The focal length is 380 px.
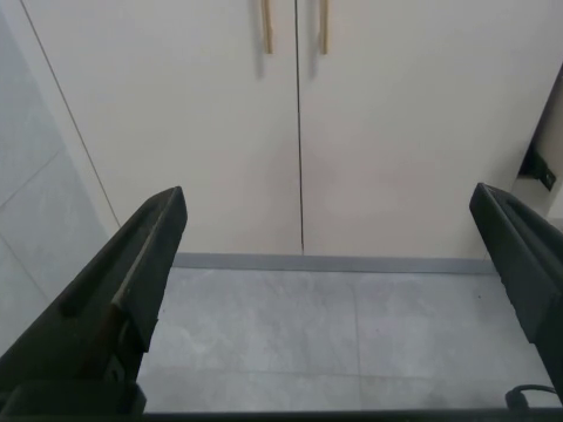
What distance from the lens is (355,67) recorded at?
1.980 feet

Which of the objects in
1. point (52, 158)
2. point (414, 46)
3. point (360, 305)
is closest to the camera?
point (414, 46)

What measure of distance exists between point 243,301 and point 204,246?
0.17 meters

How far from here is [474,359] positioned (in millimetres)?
786

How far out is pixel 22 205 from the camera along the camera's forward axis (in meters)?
0.64

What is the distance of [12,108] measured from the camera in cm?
61.5

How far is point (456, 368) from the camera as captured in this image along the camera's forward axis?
0.78m

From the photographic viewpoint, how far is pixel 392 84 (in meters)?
0.62

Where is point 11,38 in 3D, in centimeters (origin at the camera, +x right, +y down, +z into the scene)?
(-41.7, -26.8, 60.9)

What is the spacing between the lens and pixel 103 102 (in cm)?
68.4

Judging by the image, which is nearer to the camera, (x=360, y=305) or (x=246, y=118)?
(x=246, y=118)

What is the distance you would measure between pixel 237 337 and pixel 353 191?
16.87 inches

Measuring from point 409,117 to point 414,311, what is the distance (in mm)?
473

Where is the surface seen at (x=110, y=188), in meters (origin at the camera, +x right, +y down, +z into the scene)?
(-0.355, -0.048, 0.814)

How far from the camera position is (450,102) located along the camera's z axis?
2.054 ft

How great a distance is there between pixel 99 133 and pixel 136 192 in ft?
0.48

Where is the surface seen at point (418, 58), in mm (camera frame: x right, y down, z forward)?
(215, -240, 584)

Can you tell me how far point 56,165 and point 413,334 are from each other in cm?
81.0

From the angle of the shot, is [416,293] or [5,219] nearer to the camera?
[5,219]

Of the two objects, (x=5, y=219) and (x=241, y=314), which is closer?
(x=5, y=219)

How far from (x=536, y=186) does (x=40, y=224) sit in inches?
36.27

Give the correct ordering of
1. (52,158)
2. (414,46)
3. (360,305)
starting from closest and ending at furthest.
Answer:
(414,46) < (52,158) < (360,305)

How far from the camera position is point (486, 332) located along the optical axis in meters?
0.83
